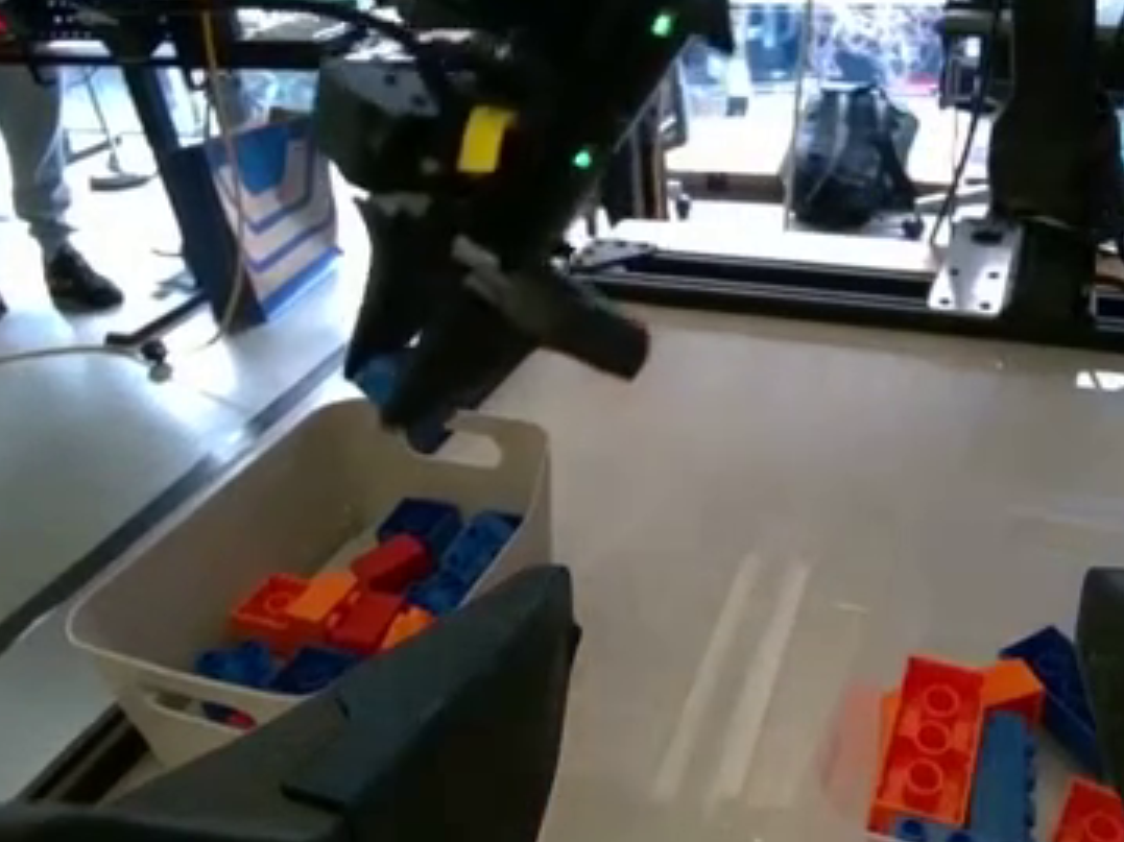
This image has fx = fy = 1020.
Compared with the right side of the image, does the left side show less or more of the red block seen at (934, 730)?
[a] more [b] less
[b] less

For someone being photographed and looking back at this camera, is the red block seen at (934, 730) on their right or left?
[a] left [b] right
[a] left

